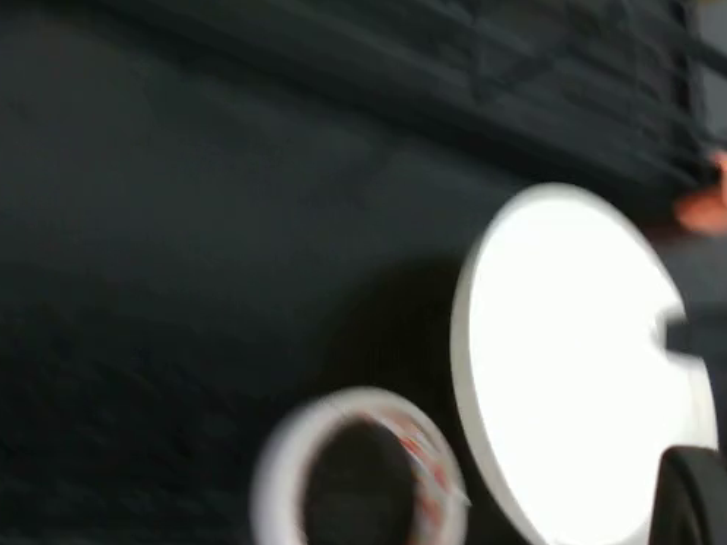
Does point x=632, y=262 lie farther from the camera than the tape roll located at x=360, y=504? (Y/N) Y.
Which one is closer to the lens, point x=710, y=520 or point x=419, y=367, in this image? Closer: point x=710, y=520
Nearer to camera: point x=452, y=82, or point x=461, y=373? It looks like point x=461, y=373 is nearer.
